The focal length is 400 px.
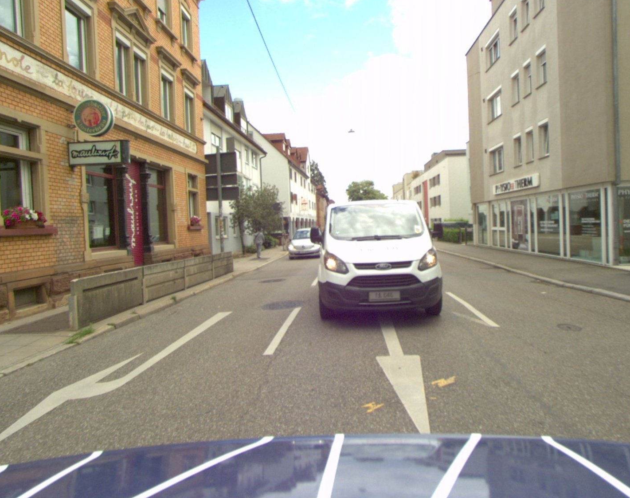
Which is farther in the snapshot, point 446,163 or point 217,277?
point 446,163

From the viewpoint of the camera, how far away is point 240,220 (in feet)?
82.9

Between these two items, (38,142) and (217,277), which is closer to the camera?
(38,142)

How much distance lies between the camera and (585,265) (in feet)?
39.0

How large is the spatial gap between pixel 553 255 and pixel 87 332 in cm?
1632

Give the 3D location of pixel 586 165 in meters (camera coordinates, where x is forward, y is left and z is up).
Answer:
(12.09, -8.61, 2.64)

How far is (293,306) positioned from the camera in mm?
8648

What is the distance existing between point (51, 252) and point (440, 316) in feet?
25.4

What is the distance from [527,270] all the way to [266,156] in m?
27.9

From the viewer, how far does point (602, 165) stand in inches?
445

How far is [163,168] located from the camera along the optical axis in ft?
44.2

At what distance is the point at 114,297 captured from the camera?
7730mm

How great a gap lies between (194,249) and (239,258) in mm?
7910

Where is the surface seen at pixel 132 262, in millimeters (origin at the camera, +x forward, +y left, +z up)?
(11534, 4989, -344)

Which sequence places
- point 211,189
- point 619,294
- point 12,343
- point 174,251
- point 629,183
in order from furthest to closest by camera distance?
point 211,189
point 174,251
point 629,183
point 619,294
point 12,343

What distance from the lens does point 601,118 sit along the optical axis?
11221 mm

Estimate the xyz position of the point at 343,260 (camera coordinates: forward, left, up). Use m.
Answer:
(5.98, -0.46, -0.17)

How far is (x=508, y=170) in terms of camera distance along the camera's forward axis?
18.4m

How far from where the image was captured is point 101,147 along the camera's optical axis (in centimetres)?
1018

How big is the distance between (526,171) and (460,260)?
15.3ft

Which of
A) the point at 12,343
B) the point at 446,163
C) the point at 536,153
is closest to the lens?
the point at 12,343

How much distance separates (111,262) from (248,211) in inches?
558

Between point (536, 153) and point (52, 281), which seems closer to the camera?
point (52, 281)
